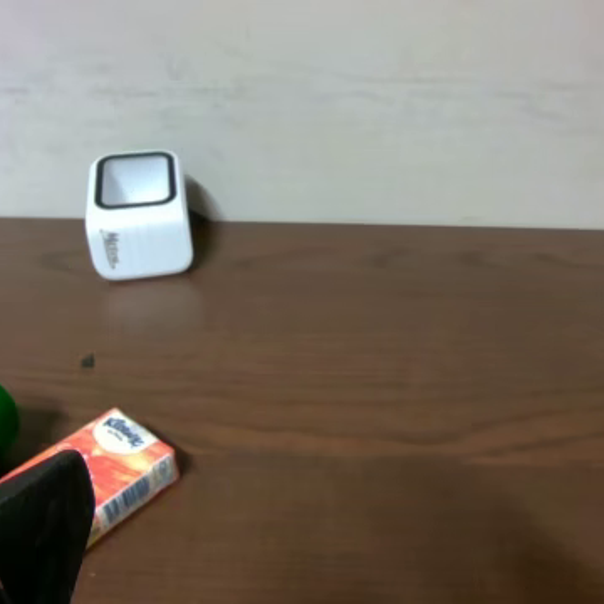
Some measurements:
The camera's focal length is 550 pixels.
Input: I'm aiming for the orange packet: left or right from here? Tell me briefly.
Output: Going by the photo, left.
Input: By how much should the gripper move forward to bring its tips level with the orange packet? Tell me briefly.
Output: About 14.9cm, forward only.
